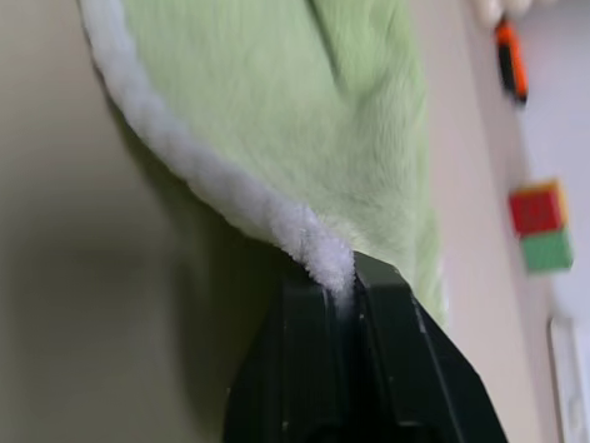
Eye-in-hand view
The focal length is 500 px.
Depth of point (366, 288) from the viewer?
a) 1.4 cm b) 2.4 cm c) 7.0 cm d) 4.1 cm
c
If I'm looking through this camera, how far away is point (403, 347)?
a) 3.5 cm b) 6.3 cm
b
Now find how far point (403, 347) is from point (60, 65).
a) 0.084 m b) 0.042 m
a
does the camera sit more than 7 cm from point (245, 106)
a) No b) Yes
b
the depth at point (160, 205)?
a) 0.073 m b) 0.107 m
b
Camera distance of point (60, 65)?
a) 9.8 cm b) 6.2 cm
a
